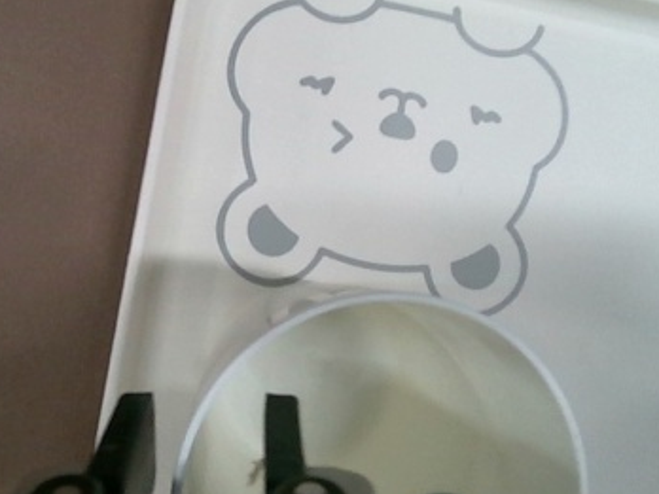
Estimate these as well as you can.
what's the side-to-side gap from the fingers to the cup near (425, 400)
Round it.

Around 6 cm right.

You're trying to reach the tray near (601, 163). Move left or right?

That's right.

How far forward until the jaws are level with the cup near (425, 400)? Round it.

Approximately 4 cm.

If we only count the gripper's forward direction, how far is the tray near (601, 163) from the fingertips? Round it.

Still 7 cm.

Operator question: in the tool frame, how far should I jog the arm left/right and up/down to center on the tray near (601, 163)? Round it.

Shift 12 cm right and 6 cm up.

